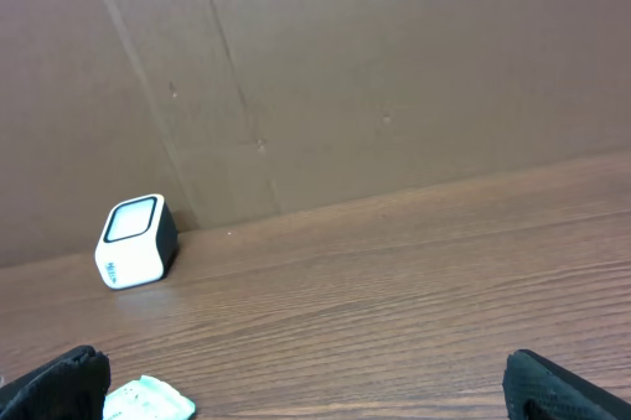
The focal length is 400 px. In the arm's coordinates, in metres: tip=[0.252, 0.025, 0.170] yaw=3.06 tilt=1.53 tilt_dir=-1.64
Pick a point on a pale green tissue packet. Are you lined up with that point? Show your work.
Pale green tissue packet: at (148, 410)
Spot straight below the gripper: below the picture
Offset right in the picture: about -0.180 m
Offset up in the picture: about 0.147 m
Picture right, in the arm's axes = (cos(yaw), sin(yaw)) = (cos(3.06), sin(3.06)) = (-0.997, 0.082)
Picture up, in the arm's axes = (-sin(yaw), cos(yaw)) = (-0.082, -0.997)
Move = offset right * picture right + offset up * picture up = -0.180 * (-0.997, 0.082) + 0.147 * (-0.082, -0.997) = (0.167, -0.161) m
Target = tip + move = (0.252, 0.025) + (0.167, -0.161) = (0.419, -0.136) m
Distance to move = sqrt(0.167^2 + (-0.161)^2) = 0.232 m
Lined up (within 0.02 m)? 0.232 >= 0.02, so no
